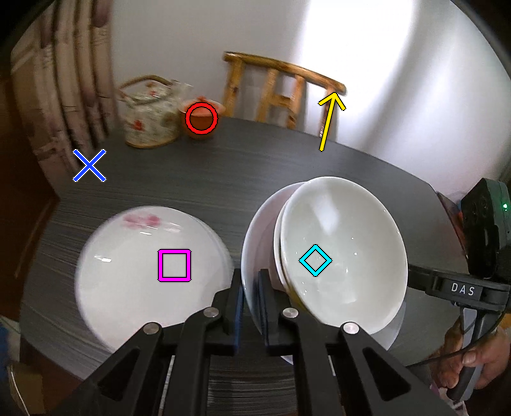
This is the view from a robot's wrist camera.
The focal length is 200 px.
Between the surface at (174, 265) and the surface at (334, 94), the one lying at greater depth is the surface at (334, 94).
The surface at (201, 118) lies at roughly 0.326 meters from the camera.
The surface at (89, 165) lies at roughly 0.286 meters from the camera.
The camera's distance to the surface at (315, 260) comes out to 0.132 meters.
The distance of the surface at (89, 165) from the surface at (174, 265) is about 0.303 meters.
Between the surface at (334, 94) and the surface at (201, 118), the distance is 0.463 meters.
